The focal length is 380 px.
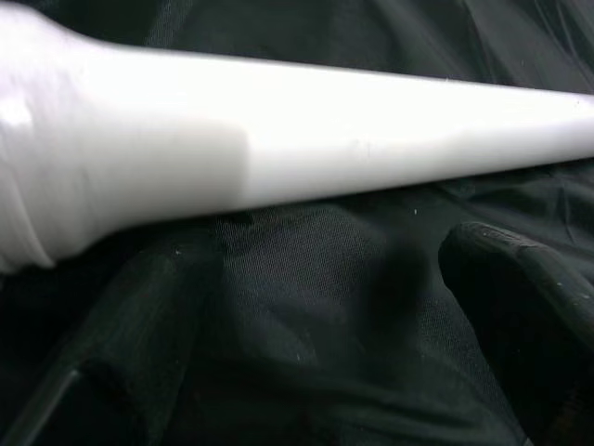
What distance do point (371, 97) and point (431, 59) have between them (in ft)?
0.258

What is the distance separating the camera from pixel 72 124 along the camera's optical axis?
0.192ft

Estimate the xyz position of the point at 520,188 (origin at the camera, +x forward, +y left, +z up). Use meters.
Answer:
(0.148, -0.088, 0.014)

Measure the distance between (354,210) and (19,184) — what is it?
0.084 m

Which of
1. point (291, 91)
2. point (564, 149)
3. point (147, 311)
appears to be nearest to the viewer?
point (147, 311)

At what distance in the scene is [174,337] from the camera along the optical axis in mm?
68

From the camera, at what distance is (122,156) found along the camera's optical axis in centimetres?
6.4

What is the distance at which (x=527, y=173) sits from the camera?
15.3 centimetres

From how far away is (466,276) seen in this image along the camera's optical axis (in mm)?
85

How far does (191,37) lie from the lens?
4.20 inches

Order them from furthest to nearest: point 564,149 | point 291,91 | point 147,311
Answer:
point 564,149
point 291,91
point 147,311

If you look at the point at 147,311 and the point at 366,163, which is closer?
the point at 147,311

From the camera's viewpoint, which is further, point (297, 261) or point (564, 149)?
point (564, 149)

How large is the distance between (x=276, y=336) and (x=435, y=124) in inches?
2.73

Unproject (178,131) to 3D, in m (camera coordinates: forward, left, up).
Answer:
(0.068, 0.022, 0.017)

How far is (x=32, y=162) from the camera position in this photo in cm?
5.6

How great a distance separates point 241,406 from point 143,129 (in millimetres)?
63

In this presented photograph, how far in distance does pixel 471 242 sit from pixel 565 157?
0.102m

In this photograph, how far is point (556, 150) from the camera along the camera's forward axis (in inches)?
5.50

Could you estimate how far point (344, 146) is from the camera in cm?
8.9

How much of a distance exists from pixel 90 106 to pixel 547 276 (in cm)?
8.0

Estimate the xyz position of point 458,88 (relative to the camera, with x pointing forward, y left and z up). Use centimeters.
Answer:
(11.2, -4.8, 4.0)
